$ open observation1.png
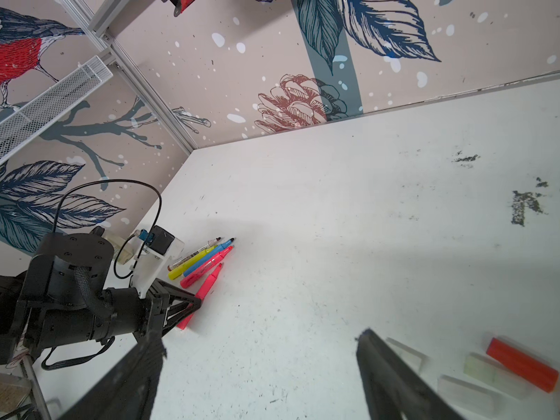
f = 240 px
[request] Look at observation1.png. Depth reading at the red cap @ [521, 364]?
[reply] 20.9 cm
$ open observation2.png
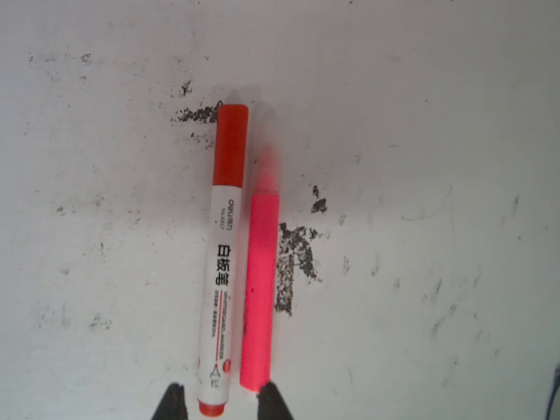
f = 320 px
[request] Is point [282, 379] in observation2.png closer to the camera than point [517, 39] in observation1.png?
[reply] Yes
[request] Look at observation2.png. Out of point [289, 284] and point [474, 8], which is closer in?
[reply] Point [289, 284]
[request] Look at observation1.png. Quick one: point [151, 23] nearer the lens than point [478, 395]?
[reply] No
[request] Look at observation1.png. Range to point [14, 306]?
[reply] 23.5 cm
